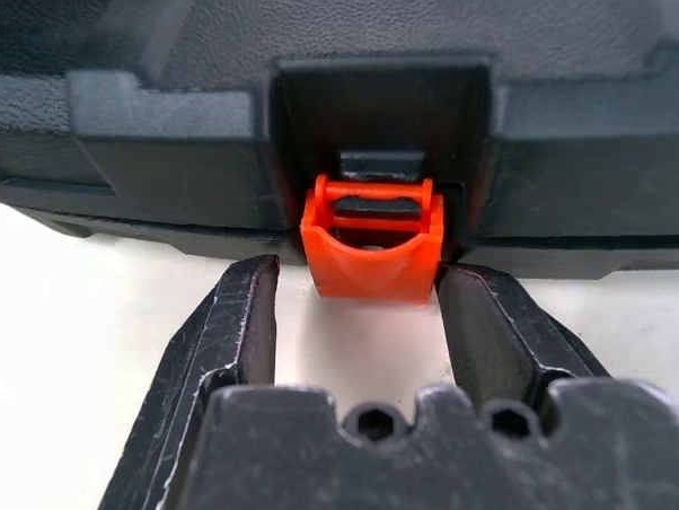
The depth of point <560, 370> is 0.06 m.
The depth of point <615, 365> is 0.11 m.
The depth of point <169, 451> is 0.05 m.
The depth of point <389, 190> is 0.08 m.
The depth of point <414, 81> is 0.07 m.
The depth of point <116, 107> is 0.07 m.
